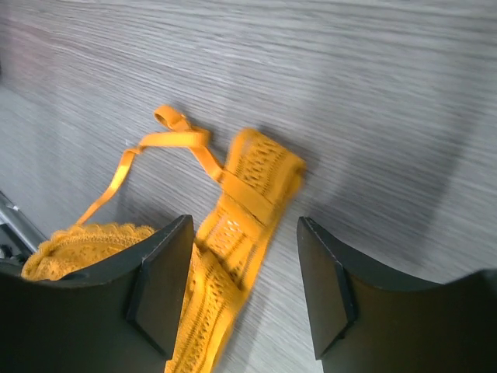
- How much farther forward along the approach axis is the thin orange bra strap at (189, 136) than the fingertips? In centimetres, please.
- ~4.7 centimetres
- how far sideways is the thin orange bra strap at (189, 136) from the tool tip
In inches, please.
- 1.2 inches to the left
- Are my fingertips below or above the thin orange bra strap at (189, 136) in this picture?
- below
